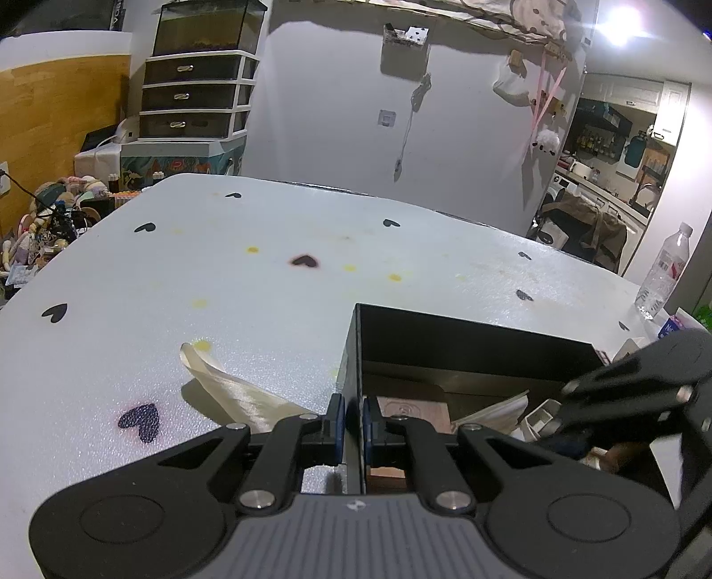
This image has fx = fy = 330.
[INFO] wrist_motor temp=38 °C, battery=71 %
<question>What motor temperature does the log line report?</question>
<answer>The log line reports a wrist motor temperature of 38 °C.</answer>
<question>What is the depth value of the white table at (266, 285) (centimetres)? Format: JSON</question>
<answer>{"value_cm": 30.7}</answer>
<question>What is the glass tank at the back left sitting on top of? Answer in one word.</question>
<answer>Drawers</answer>
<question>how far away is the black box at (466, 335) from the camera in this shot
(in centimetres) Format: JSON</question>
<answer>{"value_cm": 20.9}</answer>
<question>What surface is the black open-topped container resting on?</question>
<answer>It is resting on a white table decorated with dark hearts and yellow spots.</answer>
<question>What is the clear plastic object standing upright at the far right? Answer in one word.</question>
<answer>Bottle</answer>
